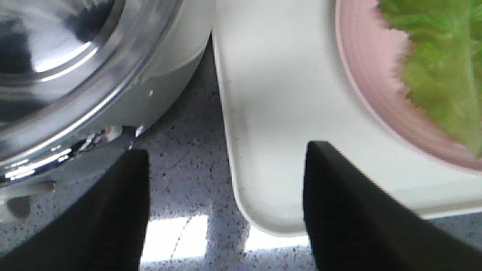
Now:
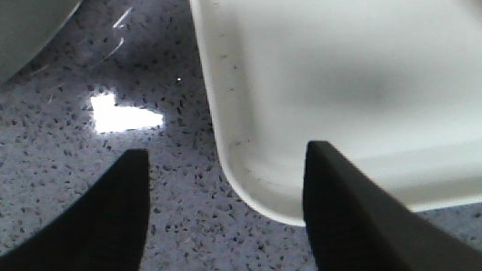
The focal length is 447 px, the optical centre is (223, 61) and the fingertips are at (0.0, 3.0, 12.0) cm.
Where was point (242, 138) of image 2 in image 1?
[247, 186]
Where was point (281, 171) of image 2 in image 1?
[269, 207]
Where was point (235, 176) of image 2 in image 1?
[243, 207]
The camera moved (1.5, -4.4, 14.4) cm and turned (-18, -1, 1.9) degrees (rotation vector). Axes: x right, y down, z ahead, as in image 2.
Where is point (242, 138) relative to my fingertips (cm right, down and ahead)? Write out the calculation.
In image 1: (247, 186)
Lens distortion: small
With the camera's turn undone = (247, 186) rotated by (18, 1, -1.9) degrees = (256, 42)
Disparity in y = 42 - 138 = -96 px
Pixels from centre = 42 - 61 = -19 px
Depth = (focal length * move down - pixels from centre * move ahead) / disparity = (447 * (-4.4) - (-19) * 14.4) / (-96) = (-1966.8 - (-273.6)) / (-96) = -1693.2 / (-96) = 17.6 cm
Right of the camera = (x - centre x) * depth / focal length = (242 - 223) * 17.6 / 447 = 0.7 cm
Down from the camera = (y - centre y) * depth / focal length = (138 - 61) * 17.6 / 447 = 3.0 cm
From the fingertips = (right, down, depth) - fingertips = (0.7, 3.0, 17.6) - (0.0, 3.0, 12.0) = (0.7, 0.0, 5.6) cm
If I closed now, would that point be between the fingertips? no
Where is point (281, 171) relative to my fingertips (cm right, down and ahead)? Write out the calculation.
In image 1: (269, 207)
Lens distortion: small
With the camera's turn undone = (269, 207) rotated by (18, 1, -1.9) degrees = (277, 60)
Disparity in y = 60 - 171 = -111 px
Pixels from centre = 60 - 61 = -1 px
Depth = (focal length * move down - pixels from centre * move ahead) / disparity = (447 * (-4.4) - (-1) * 14.4) / (-111) = (-1966.8 - (-14.4)) / (-111) = -1952.4 / (-111) = 17.6 cm
Right of the camera = (x - centre x) * depth / focal length = (281 - 223) * 17.6 / 447 = 2.3 cm
Down from the camera = (y - centre y) * depth / focal length = (171 - 61) * 17.6 / 447 = 4.3 cm
From the fingertips = (right, down, depth) - fingertips = (2.3, 4.3, 17.6) - (0.0, 3.0, 12.0) = (2.3, 1.3, 5.6) cm
If I closed now, would that point be between the fingertips? no
